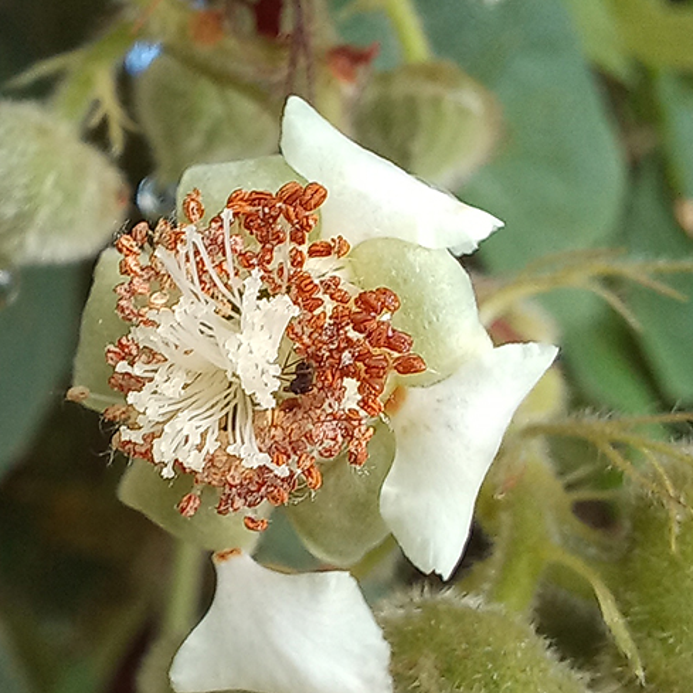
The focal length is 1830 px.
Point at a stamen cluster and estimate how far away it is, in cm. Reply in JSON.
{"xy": [248, 350], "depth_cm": 10.4}
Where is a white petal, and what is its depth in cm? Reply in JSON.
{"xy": [452, 451], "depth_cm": 9.9}
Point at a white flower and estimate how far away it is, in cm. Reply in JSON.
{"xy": [312, 387], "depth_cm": 10.3}
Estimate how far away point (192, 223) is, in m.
0.101
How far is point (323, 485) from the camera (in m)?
0.104
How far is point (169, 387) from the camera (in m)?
0.103
